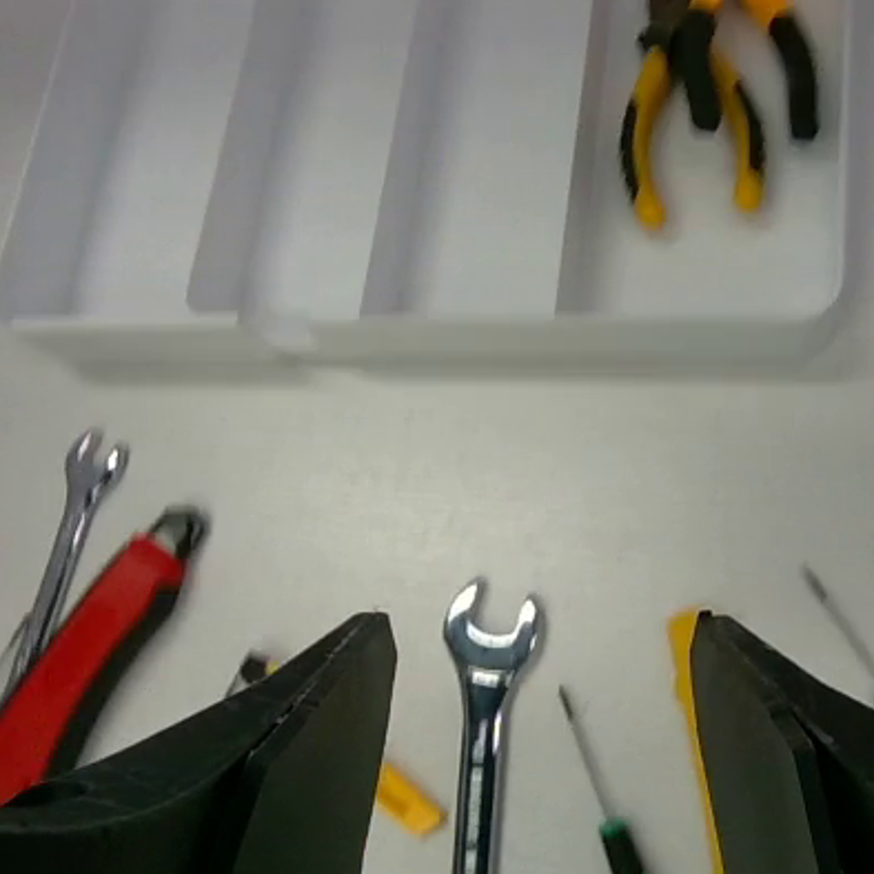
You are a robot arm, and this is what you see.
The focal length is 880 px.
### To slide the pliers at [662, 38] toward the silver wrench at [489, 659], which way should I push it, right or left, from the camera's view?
left

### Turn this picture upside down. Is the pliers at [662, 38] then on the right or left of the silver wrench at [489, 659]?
left

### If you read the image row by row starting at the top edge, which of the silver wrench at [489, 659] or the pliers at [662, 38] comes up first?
the pliers

